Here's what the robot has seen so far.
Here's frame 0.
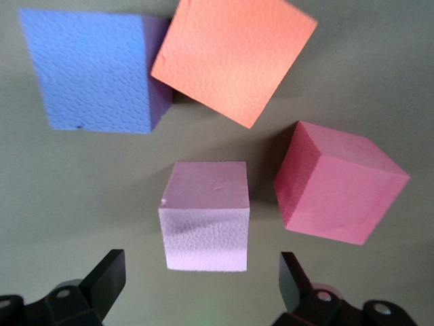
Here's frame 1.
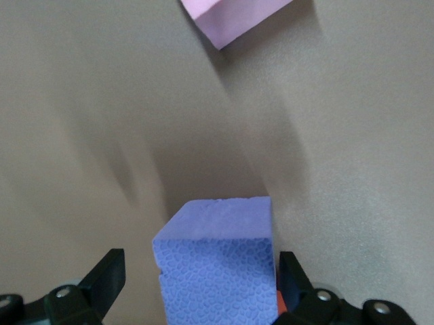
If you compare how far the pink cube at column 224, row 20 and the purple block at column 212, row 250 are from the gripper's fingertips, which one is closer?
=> the purple block
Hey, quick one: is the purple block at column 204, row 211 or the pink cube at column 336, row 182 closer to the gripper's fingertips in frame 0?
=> the purple block
